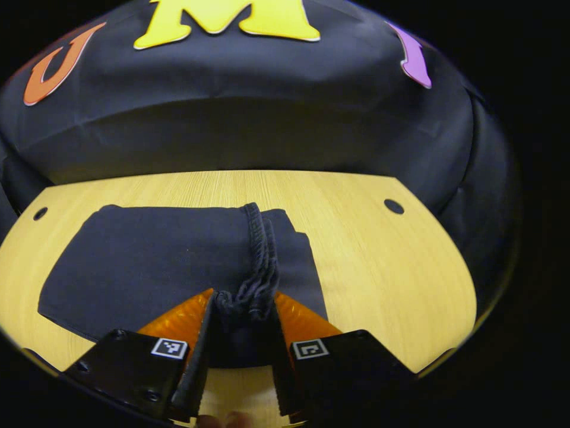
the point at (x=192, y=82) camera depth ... 22.4 cm
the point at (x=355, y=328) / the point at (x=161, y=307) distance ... 19.9 cm
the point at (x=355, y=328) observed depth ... 16.2 cm
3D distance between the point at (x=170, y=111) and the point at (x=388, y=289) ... 46.8 cm
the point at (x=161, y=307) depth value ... 12.4 cm
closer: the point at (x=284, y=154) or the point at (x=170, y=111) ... the point at (x=170, y=111)
